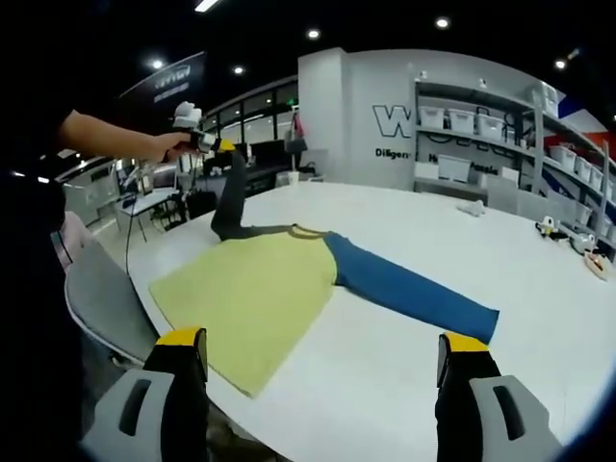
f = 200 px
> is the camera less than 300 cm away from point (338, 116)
Yep
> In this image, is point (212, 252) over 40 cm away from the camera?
Yep
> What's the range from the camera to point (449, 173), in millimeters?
I'd say 1854 mm.
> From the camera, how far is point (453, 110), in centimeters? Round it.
It's 139 cm away.
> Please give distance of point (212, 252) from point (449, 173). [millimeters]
About 2339 mm.
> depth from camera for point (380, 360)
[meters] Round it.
Close to 0.22 m.
